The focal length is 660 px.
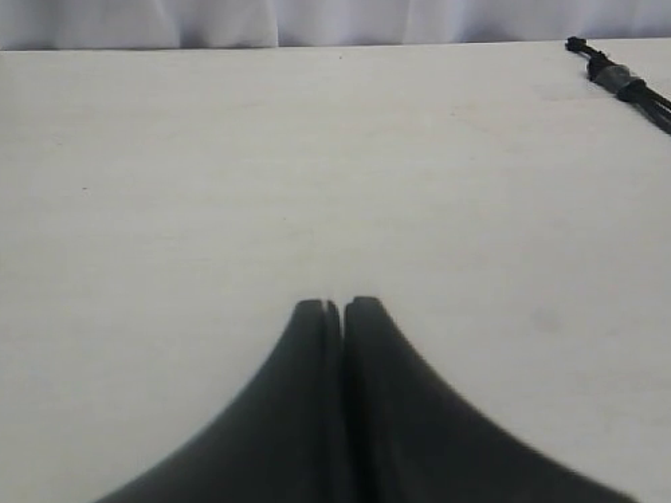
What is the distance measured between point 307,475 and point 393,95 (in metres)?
0.537

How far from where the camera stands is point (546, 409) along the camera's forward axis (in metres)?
0.326

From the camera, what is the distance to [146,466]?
0.297m

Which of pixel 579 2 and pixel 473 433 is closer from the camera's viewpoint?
pixel 473 433

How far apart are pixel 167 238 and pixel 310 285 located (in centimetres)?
9.9

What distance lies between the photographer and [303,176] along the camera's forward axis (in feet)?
1.553

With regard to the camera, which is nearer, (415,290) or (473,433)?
(473,433)

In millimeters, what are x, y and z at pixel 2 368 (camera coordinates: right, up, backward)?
(-164, -57, -335)

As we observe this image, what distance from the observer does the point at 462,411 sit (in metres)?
0.079

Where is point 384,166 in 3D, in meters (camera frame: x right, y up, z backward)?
(0.036, 0.063, -0.486)

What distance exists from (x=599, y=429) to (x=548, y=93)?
1.171 ft

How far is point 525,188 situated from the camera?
0.471 metres

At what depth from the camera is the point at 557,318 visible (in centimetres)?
37.4

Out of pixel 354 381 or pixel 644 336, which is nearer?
pixel 354 381

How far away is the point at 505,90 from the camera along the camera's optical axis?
0.589 m

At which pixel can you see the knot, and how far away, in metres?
(615, 78), 0.584 metres

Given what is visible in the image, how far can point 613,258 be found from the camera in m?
0.415
